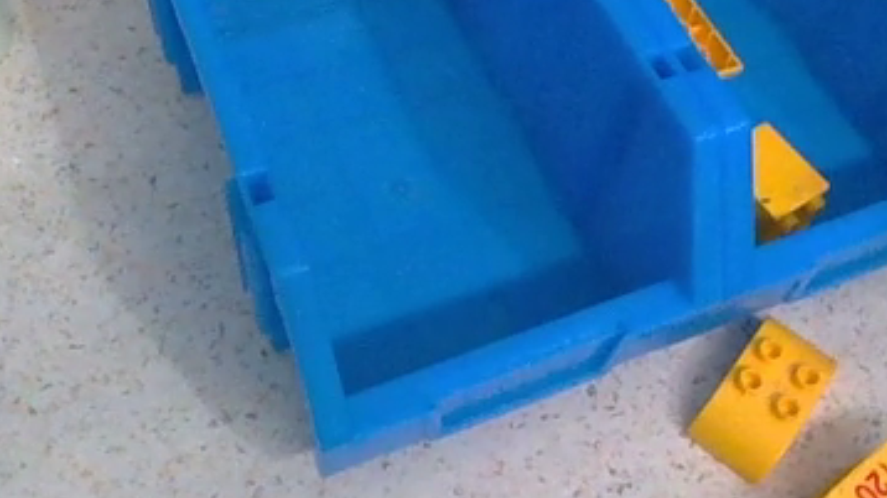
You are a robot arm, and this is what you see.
Hit the yellow brick seen at <781, 372> sideways toward the farthest side edge of the frame. Which way is that, left or right?
A. left B. right
A

Pulling the yellow brick seen at <781, 372> to centre it in the picture: is the leading edge its left or right side?
A. right B. left
B

